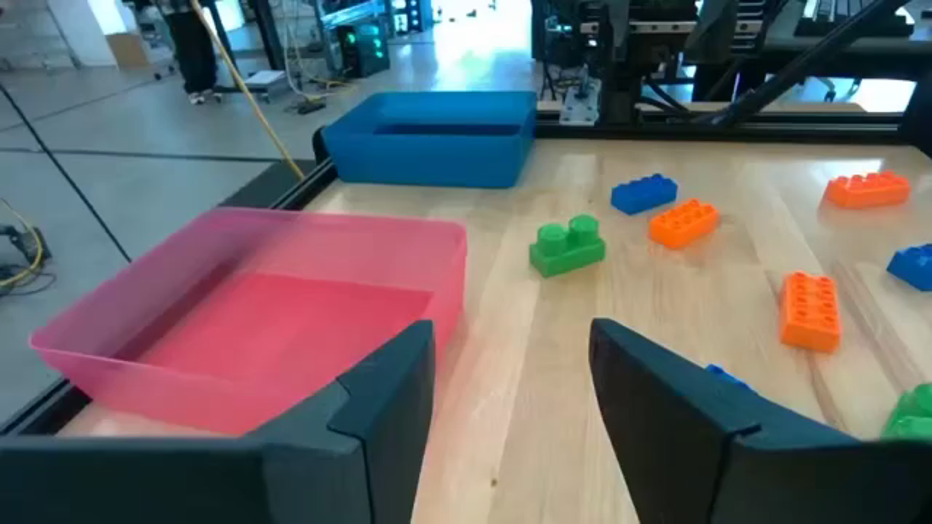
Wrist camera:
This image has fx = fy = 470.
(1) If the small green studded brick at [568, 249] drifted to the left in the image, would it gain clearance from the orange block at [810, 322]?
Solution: yes
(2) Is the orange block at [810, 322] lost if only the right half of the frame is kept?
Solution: no
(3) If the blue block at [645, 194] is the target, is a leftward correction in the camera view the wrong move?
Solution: yes
